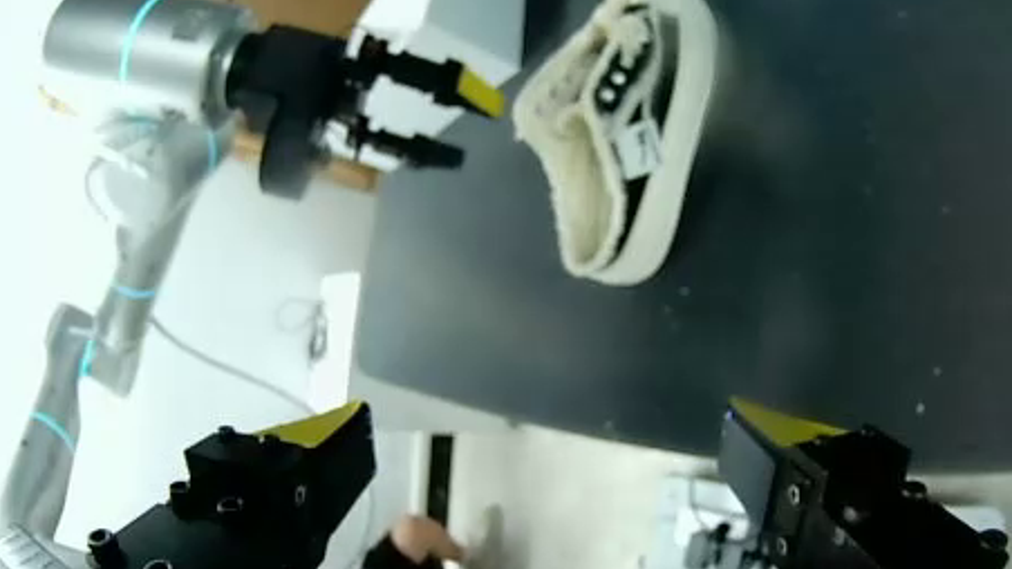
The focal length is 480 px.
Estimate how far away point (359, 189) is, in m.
1.600
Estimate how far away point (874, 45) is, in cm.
24.1
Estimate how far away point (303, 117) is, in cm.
25.9
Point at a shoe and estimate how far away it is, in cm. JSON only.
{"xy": [610, 115], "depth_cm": 30.0}
